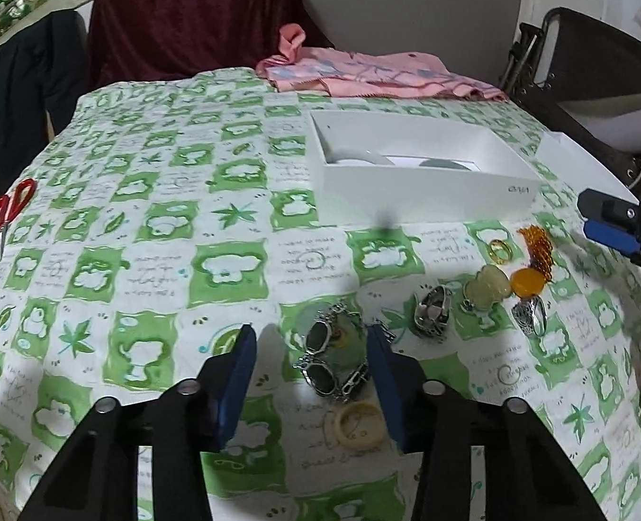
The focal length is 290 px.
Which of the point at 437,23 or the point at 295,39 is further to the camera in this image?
the point at 437,23

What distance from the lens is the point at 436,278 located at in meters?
0.166

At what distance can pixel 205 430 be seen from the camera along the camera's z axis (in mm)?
62

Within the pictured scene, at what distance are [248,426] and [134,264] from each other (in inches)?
4.77

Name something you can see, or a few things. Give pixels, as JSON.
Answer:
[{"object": "cream ring", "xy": [355, 425]}, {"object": "silver linked bracelet", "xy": [333, 358]}, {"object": "pink cloth", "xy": [373, 74]}, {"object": "silver band", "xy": [432, 311]}, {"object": "gold ring", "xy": [500, 250]}, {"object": "dark red draped chair", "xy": [188, 8]}]

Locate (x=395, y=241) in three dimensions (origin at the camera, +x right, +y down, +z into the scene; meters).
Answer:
(0.048, -0.012, 0.184)

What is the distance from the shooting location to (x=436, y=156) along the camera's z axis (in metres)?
0.261

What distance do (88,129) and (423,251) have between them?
494mm

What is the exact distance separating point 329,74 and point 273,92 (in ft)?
0.369

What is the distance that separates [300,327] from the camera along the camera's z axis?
141 mm

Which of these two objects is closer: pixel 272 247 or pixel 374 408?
pixel 374 408

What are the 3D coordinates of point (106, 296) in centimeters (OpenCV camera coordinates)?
(-12.7, 2.2, 13.9)

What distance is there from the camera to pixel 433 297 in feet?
0.479

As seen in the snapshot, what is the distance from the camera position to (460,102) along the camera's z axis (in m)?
0.429

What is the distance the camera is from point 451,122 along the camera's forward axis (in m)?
0.234

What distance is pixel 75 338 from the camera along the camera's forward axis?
0.386ft

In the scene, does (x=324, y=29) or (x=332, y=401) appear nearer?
(x=332, y=401)

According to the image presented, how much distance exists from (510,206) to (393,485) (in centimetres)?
21.3
